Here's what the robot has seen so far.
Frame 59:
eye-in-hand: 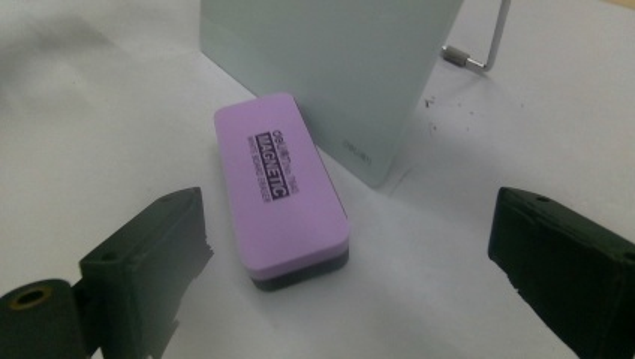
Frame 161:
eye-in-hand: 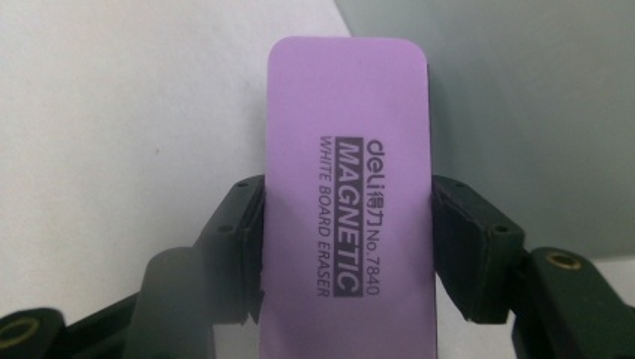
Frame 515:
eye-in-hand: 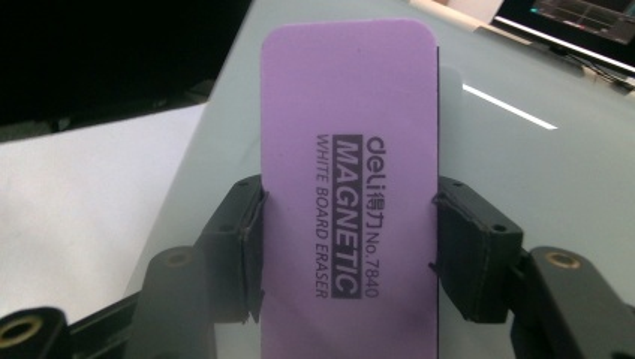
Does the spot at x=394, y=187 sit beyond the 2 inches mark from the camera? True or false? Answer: True
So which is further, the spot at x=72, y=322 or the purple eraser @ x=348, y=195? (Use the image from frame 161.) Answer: The spot at x=72, y=322
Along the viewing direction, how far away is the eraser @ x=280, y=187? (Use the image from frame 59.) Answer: Roughly 6.3 inches
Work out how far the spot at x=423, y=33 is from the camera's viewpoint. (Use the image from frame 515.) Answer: Roughly 3.4 inches
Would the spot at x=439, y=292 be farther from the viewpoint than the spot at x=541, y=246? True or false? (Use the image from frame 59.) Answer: True
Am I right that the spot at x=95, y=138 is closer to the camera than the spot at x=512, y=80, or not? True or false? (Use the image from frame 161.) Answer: False
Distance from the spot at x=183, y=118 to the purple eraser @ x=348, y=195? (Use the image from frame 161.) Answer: Roughly 3.6 inches
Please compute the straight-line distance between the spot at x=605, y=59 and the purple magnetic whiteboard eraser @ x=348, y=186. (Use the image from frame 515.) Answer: Roughly 69.3 inches
